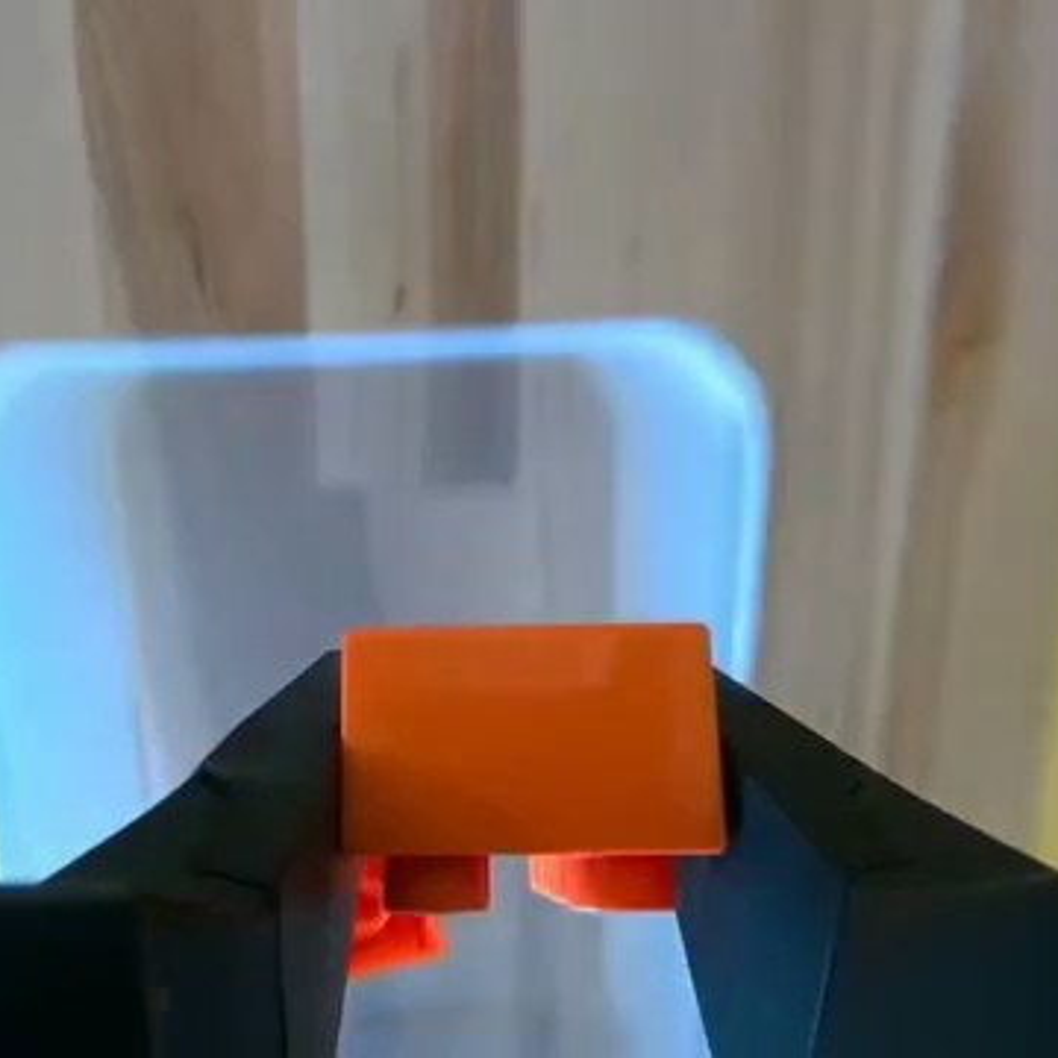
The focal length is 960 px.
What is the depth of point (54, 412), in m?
0.210
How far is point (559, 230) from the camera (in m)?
0.201
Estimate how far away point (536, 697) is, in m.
0.080
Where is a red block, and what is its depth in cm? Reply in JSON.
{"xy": [524, 733], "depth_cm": 8.0}
